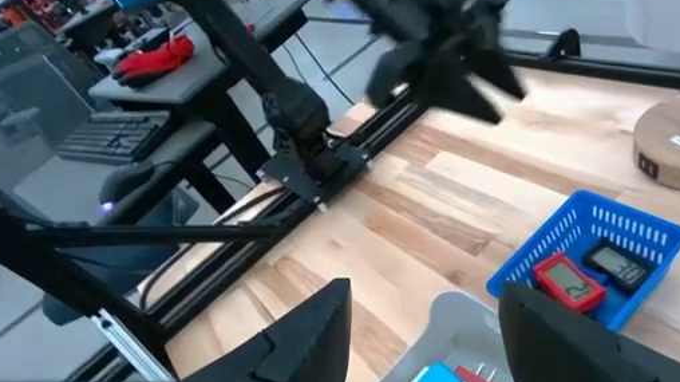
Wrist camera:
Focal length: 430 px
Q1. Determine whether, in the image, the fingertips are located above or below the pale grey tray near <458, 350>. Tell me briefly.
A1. The fingertips appear above the pale grey tray near <458, 350> in the image.

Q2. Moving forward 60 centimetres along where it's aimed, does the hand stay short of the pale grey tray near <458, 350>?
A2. No

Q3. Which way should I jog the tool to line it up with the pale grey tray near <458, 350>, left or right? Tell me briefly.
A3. Hmm, right.

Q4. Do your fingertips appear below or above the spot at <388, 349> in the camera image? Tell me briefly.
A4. The fingertips appear above the spot at <388, 349> in the camera image.

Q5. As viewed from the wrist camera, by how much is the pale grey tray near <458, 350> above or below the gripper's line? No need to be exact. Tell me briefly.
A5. Offset is 22 centimetres down.

